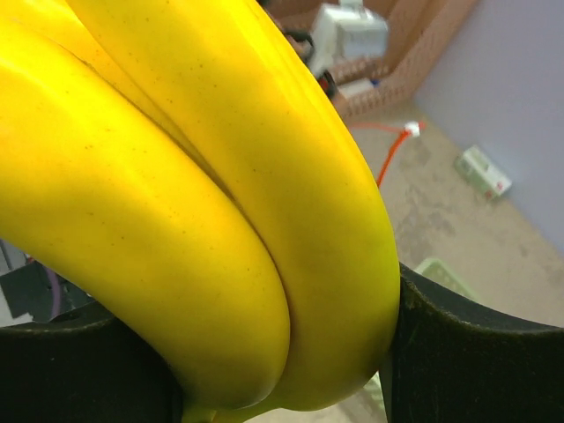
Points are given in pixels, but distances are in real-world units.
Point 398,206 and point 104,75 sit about 0.649 meters from each other.
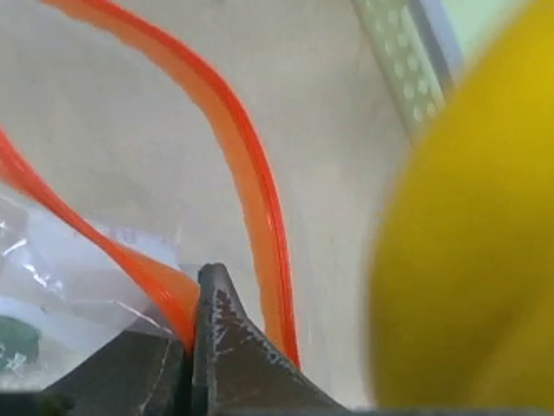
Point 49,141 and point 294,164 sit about 0.142 meters from each other.
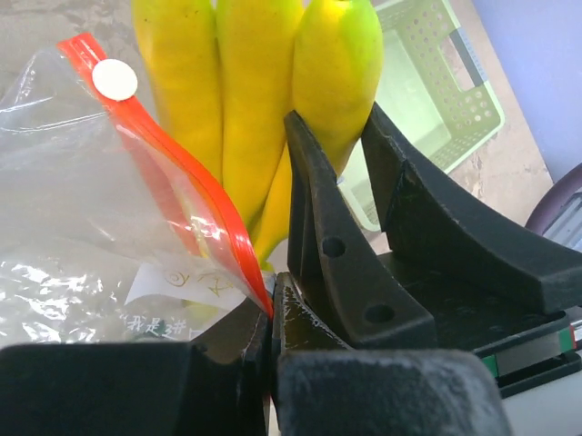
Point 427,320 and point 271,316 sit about 0.041 meters from each other.
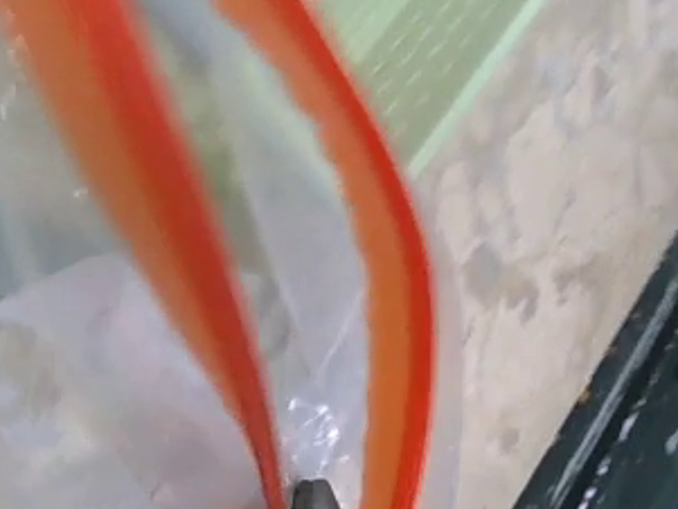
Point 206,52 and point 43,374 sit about 0.124 meters from each other.
